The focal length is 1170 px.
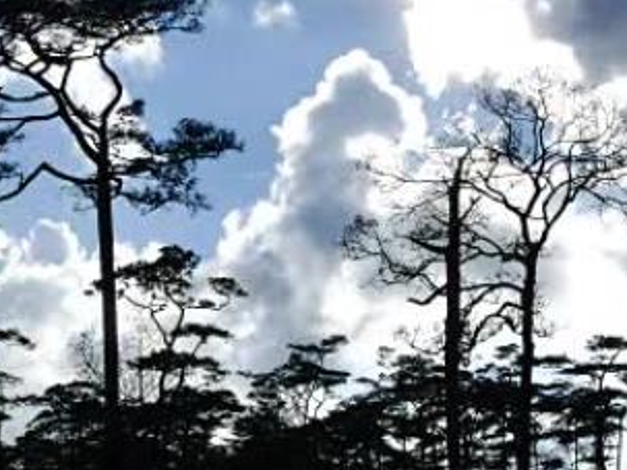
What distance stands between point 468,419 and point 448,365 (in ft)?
68.9

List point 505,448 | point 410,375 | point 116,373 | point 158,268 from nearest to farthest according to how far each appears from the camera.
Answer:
point 116,373 → point 158,268 → point 410,375 → point 505,448

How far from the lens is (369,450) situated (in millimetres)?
46747

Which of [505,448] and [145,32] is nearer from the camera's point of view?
[145,32]

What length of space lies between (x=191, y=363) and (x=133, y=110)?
14835mm

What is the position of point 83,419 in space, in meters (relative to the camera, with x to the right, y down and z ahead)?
(-8.70, 6.98, 43.94)

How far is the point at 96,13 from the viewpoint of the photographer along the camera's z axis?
2013cm

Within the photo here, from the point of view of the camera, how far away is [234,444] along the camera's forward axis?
150ft

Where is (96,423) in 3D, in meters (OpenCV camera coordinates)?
(-8.35, 7.24, 44.60)

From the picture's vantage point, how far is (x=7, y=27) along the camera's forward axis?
66.1 feet

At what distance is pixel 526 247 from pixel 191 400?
1968cm

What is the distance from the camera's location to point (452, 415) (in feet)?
68.4

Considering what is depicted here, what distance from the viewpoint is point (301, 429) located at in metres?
42.0

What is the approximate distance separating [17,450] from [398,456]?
16939 millimetres

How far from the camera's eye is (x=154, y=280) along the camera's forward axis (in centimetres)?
2912

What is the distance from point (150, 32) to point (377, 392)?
96.5 feet

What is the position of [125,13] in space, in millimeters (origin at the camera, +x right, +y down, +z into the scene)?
(-3312, -3901, 20279)

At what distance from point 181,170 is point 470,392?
70.6 ft

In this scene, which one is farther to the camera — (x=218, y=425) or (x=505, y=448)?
(x=505, y=448)

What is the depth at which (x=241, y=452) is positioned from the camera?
41757 mm

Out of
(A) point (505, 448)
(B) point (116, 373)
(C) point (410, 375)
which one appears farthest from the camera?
(A) point (505, 448)

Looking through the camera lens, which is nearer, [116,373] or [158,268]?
[116,373]

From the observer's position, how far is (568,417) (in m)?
51.6
